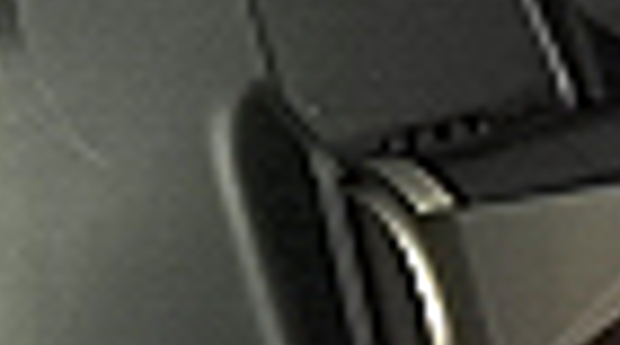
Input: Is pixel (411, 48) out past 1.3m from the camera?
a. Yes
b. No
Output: b
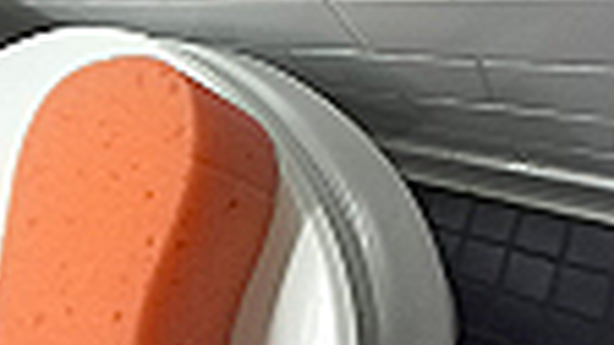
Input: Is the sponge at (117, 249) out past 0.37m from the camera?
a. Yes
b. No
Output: b
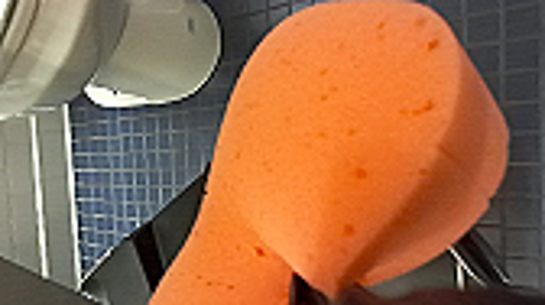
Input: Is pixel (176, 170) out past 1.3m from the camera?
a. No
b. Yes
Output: a
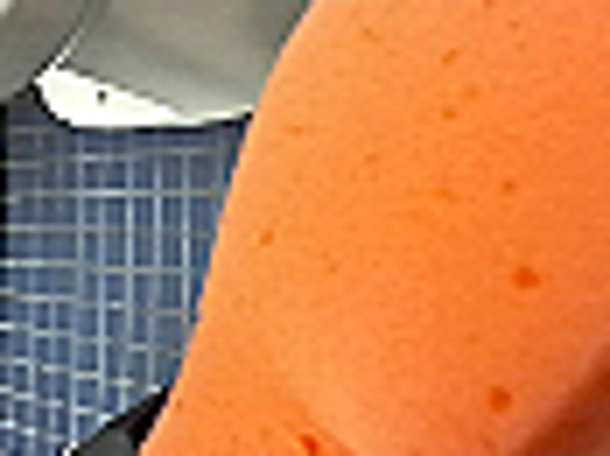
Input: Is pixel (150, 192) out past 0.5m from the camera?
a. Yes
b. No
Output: a
